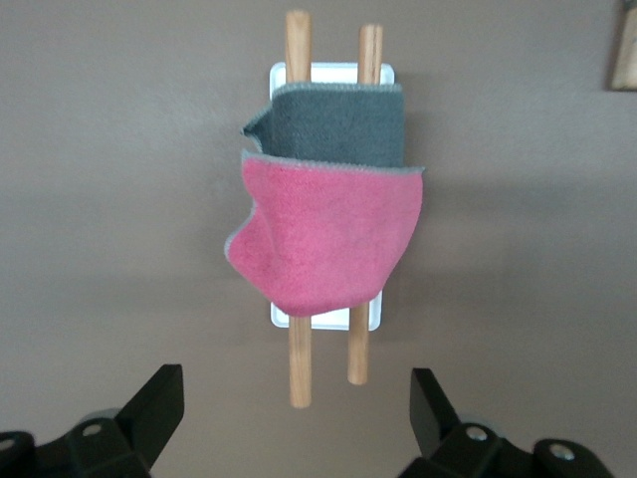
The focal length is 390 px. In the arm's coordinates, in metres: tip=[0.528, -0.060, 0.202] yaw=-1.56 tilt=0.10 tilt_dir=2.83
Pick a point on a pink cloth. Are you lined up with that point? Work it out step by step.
Pink cloth: at (321, 241)
Where the gripper would land: (309, 319)
Offset right in the image ≈ 0.010 m
Offset up in the image ≈ 0.050 m
Image right, in the arm's axes = (cos(yaw), sin(yaw)) = (cos(-1.56), sin(-1.56)) = (0.011, -1.000)
Image up, in the arm's axes = (-sin(yaw), cos(yaw)) = (1.000, 0.011)
Move = offset right · image right + offset up · image up = 0.010 · (0.011, -1.000) + 0.050 · (1.000, 0.011) = (0.050, -0.009) m
New position = tip + move = (0.528, -0.060) + (0.050, -0.009) = (0.578, -0.069) m
Distance to move = √(0.050² + (-0.009)²) = 0.051 m
Lined up (within 0.02 m)? 0.051 ≥ 0.02, so no
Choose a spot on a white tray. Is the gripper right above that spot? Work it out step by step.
White tray: at (323, 72)
Where the gripper would land: (309, 319)
Offset right in the image ≈ 0.009 m
Offset up in the image ≈ 0.175 m
Image right, in the arm's axes = (cos(yaw), sin(yaw)) = (cos(-1.56), sin(-1.56)) = (0.011, -1.000)
Image up, in the arm's axes = (-sin(yaw), cos(yaw)) = (1.000, 0.011)
Move = offset right · image right + offset up · image up = 0.009 · (0.011, -1.000) + 0.175 · (1.000, 0.011) = (0.175, -0.007) m
New position = tip + move = (0.528, -0.060) + (0.175, -0.007) = (0.703, -0.067) m
Distance to move = √(0.175² + (-0.007)²) = 0.175 m
Lined up (within 0.02 m)? 0.175 ≥ 0.02, so no
